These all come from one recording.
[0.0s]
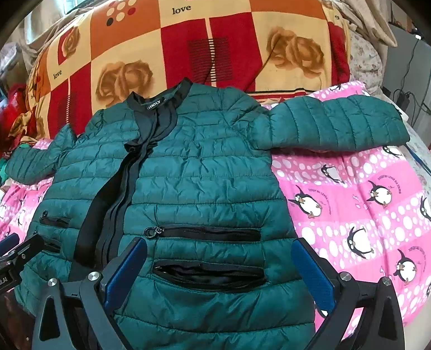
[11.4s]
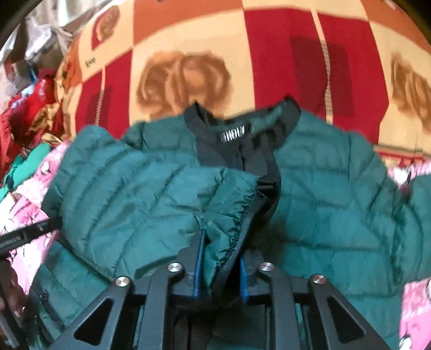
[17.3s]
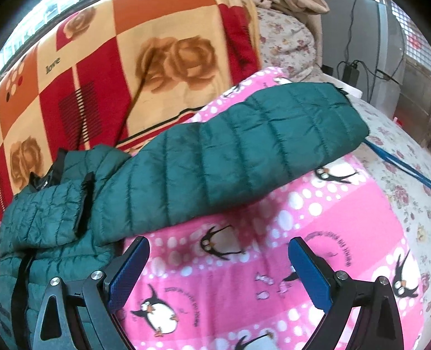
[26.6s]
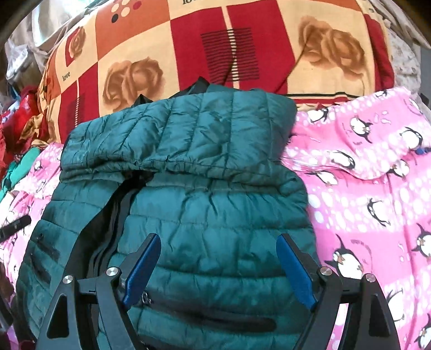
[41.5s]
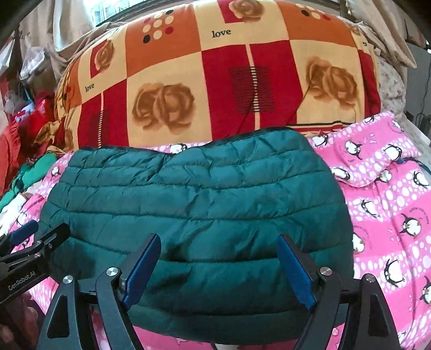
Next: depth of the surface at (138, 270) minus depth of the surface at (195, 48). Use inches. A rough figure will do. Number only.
-13

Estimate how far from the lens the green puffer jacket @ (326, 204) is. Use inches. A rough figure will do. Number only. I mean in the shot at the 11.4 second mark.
6

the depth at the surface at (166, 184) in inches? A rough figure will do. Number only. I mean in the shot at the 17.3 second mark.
7

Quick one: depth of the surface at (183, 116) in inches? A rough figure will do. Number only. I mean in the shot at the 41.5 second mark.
18

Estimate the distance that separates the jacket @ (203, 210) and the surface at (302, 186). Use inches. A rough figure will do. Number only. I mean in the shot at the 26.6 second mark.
4

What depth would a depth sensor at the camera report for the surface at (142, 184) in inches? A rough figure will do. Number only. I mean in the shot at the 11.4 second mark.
7

